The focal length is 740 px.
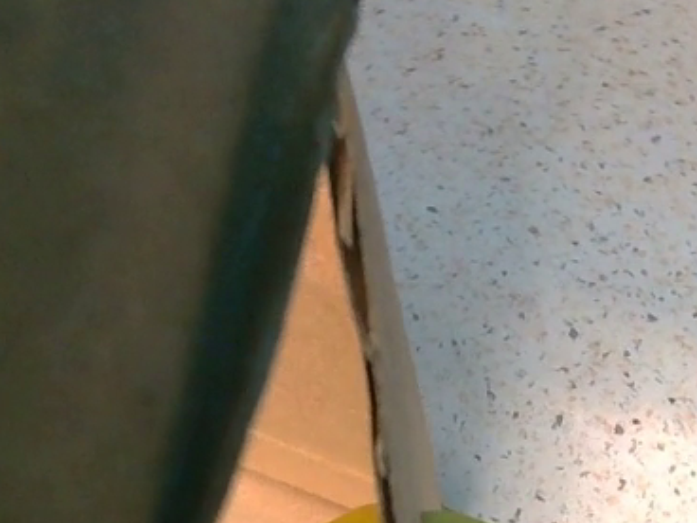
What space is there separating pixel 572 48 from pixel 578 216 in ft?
0.253

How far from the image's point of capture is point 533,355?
0.259 m

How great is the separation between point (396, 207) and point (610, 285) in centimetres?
8.6

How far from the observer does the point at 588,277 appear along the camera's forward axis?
26.5cm

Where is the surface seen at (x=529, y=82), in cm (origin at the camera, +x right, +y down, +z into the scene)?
(7.4, -7.3, 30.0)

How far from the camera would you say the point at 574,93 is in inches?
11.60

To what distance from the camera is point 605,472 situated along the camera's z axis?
0.239 metres

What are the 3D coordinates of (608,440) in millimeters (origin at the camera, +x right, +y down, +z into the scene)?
(88, 60, 243)

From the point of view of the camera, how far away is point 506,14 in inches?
12.40

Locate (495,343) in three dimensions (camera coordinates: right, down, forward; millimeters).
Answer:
(53, 30, 263)

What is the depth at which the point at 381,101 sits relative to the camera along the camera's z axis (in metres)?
0.310

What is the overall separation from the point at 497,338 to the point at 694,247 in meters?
0.080

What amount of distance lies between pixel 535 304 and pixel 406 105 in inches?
3.96

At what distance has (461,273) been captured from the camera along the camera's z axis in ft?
0.903

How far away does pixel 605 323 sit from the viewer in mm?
258

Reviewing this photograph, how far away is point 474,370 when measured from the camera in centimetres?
26.1

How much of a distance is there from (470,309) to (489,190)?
49mm

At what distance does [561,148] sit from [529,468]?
0.124 m
